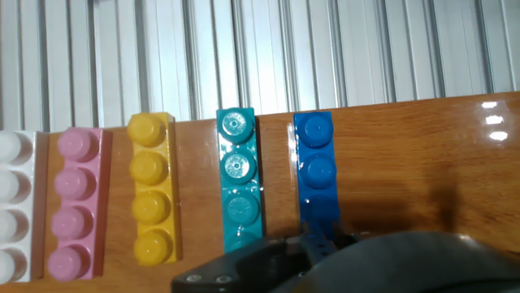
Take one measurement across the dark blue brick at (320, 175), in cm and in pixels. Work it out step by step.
Actual size ≈ 3.1 cm
Edge pixels: (298, 177), (336, 175)
Apparent size = √((336 - 298)² + (177 - 175)²) = 38 px
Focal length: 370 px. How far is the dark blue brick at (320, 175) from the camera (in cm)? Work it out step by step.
Distance = focal length · actual size / apparent size = 370 · 3.1 / 38 = 30.2 cm
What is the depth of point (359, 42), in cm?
34.4
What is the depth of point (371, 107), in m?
0.337
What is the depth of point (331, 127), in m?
0.283
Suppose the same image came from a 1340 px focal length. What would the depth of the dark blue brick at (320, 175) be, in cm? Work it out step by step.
Distance = focal length · actual size / apparent size = 1340 · 3.1 / 38 = 109.3 cm
